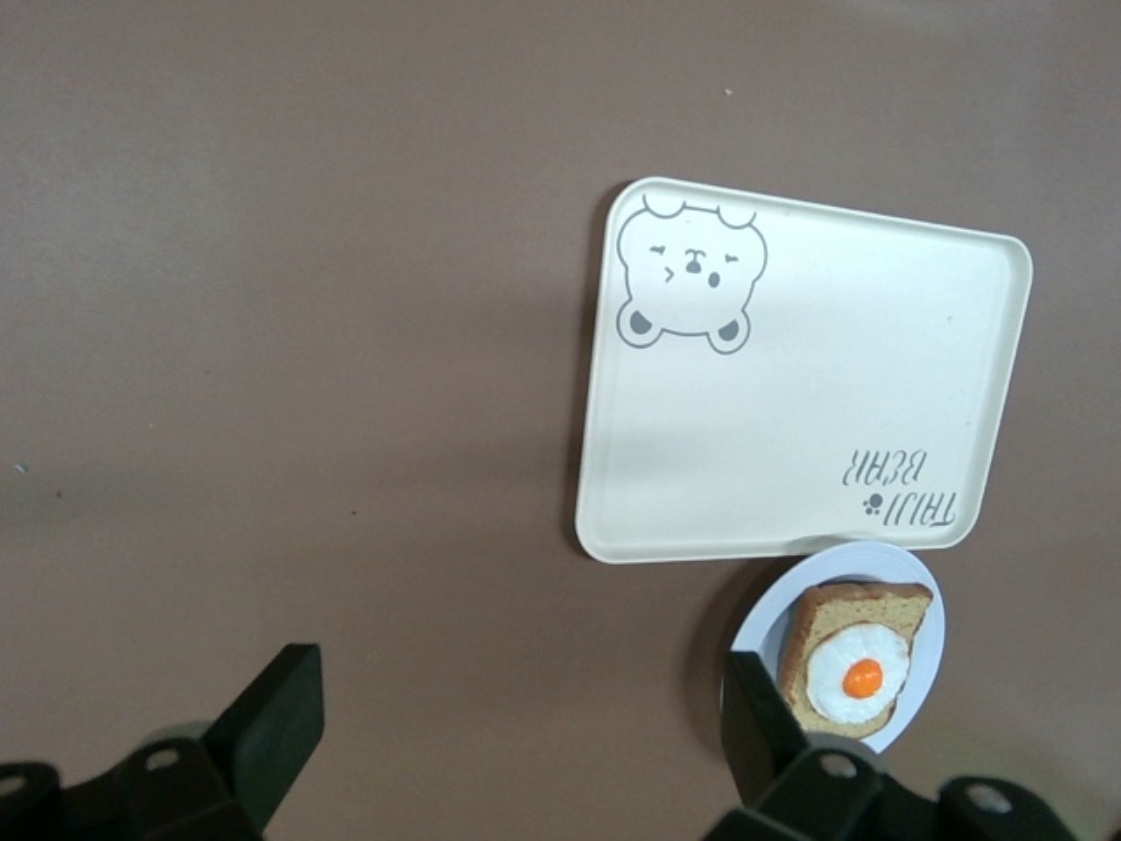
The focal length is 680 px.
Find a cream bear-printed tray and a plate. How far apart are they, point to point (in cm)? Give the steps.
Cream bear-printed tray: pixel (803, 360), depth ≈ 51.3 cm
Plate: pixel (853, 561), depth ≈ 53.5 cm
Difference in the image plane ≈ 16.4 cm
Depth difference = 53.5 - 51.3 = 2.2 cm
Distance = sqrt(difference in the image plane^2 + depth difference^2) = sqrt(16.4^2 + 2.2^2) = 16.5 cm
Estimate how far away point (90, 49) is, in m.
0.343
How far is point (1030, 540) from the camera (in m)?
0.638
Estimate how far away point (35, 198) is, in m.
0.349
